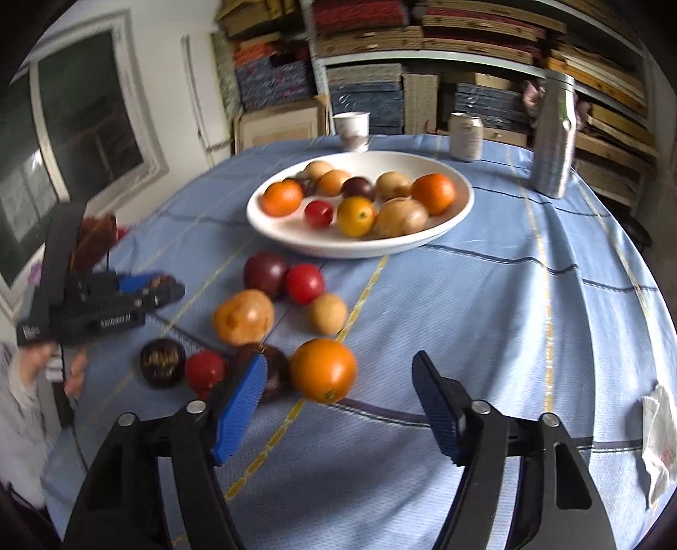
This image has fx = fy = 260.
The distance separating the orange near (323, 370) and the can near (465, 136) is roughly 460 mm.
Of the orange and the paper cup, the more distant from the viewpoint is the paper cup.
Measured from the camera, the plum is 193 mm away.
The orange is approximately 36 mm in width.
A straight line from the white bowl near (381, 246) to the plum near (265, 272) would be 89 mm long.
